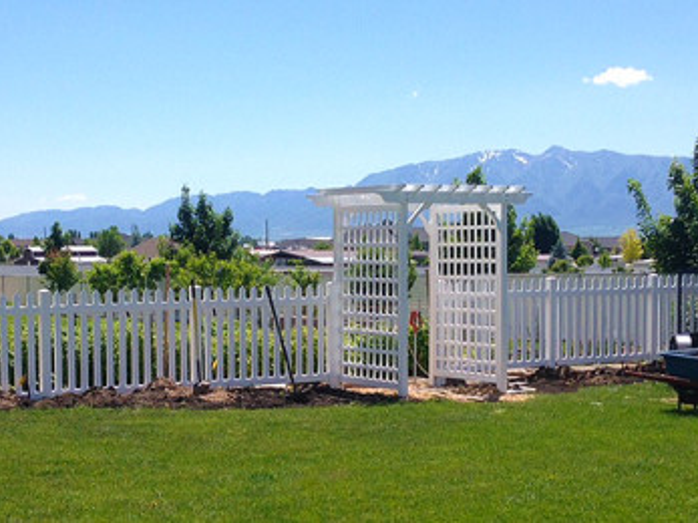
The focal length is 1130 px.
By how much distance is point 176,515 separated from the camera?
5.95 meters

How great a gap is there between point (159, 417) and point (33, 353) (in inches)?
66.8

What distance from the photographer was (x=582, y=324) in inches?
550

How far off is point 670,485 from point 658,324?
27.5 ft

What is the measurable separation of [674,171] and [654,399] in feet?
37.3

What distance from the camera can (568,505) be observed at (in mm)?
6089

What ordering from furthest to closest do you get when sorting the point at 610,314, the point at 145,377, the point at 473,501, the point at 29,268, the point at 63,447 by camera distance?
the point at 29,268 > the point at 610,314 > the point at 145,377 > the point at 63,447 > the point at 473,501

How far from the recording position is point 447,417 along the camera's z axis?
9.79m

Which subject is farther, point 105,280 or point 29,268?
point 29,268

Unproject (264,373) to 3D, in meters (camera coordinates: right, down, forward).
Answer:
(-0.90, 1.19, 12.07)

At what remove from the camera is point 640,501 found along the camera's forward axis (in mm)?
6160

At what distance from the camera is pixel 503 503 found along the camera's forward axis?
6.14m

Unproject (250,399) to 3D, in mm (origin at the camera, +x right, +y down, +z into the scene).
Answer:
(-964, 1351, 11089)

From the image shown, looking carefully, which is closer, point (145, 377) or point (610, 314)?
point (145, 377)

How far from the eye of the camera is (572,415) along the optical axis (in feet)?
31.9

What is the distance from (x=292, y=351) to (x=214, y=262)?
670cm

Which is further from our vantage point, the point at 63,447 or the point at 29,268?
the point at 29,268

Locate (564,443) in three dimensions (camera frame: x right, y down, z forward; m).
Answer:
(1.55, 1.31, 8.12)

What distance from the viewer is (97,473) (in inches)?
280

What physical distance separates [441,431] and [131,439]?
2.40 meters

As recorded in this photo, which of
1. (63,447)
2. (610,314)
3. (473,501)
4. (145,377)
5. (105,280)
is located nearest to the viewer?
(473,501)

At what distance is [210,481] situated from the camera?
22.5 ft

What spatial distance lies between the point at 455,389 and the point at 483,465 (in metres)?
5.29
